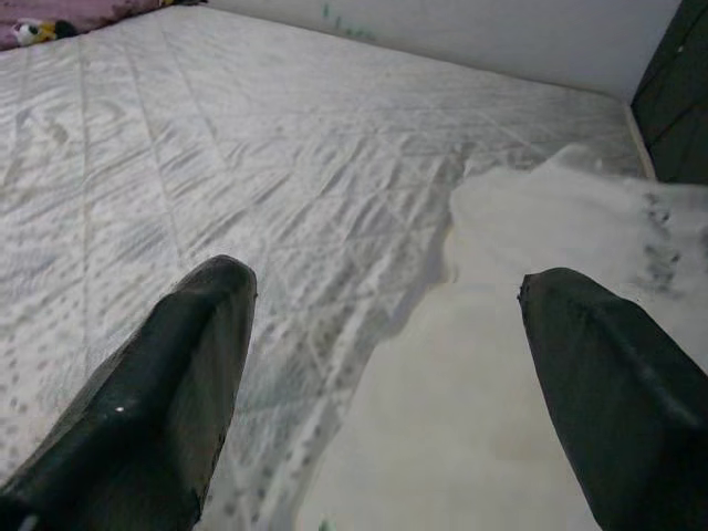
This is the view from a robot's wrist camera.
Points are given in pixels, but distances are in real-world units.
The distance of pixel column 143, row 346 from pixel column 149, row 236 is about 535 mm.
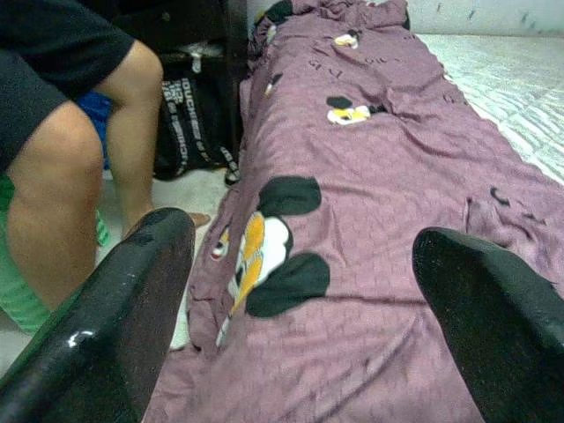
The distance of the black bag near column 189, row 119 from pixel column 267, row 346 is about 981 mm.
